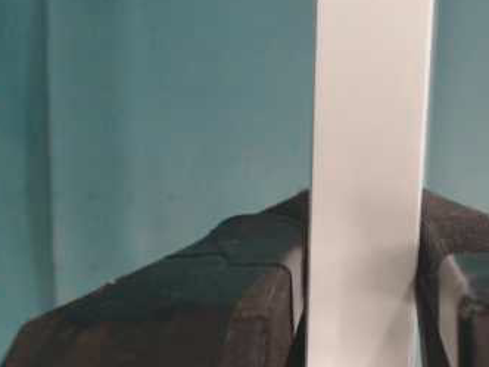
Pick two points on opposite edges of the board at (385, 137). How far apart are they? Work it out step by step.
Actual size ≈ 1.4 cm
Edge pixels: (314, 136), (426, 139)
Apparent size = √((426 - 314)² + (139 - 136)²) = 112 px
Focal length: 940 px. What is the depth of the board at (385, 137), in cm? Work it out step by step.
Depth = focal length · actual size / apparent size = 940 · 1.4 / 112 = 11.8 cm
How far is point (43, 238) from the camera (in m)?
0.479
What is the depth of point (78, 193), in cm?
47.4
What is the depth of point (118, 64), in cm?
46.1
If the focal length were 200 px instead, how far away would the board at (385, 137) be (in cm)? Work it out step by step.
Depth = focal length · actual size / apparent size = 200 · 1.4 / 112 = 2.5 cm
